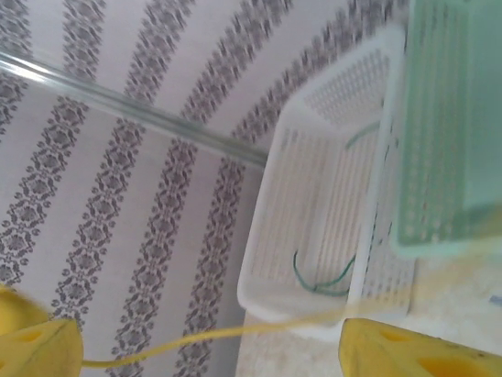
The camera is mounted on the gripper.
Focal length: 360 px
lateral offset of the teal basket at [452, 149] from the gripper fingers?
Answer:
right: 10.0 in
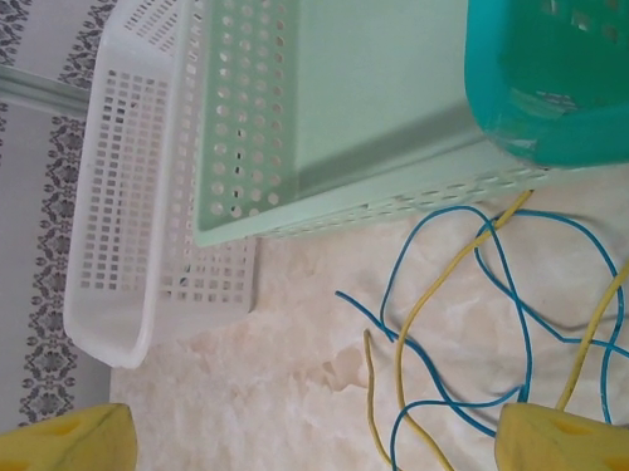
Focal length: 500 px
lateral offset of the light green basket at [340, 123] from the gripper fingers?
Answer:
right: 0.8 in
